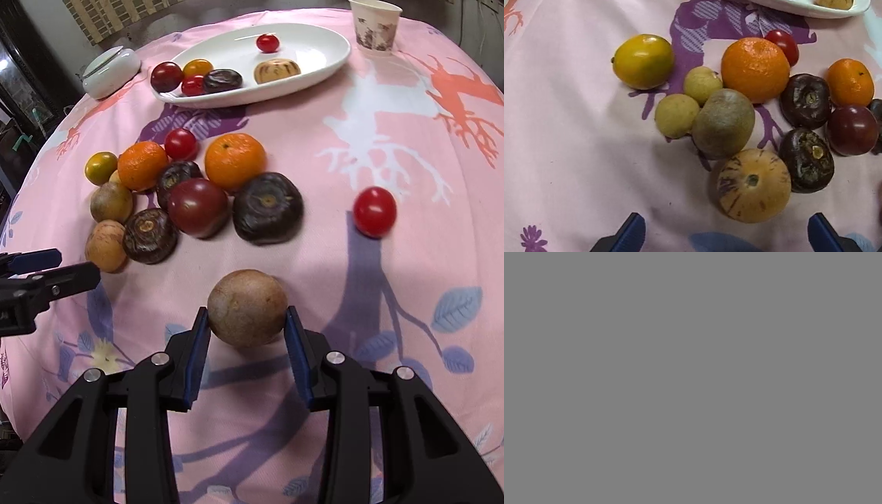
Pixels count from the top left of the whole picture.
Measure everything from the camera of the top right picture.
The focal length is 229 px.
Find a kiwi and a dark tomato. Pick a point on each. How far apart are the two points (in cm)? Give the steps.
Kiwi: pixel (723, 124), depth ≈ 12.4 cm
Dark tomato: pixel (852, 130), depth ≈ 13.8 cm
Difference in the image plane ≈ 8.7 cm
Depth difference = 13.8 - 12.4 = 1.4 cm
Total distance = √(difference in the image plane² + depth difference²) = √(8.7² + 1.4²) = 8.8 cm
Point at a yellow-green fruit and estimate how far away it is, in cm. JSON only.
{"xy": [643, 60], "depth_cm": 12.8}
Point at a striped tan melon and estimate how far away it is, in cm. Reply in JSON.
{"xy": [749, 185], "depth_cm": 11.7}
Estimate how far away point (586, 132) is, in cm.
13.8
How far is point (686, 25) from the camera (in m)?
0.173
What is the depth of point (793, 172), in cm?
13.3
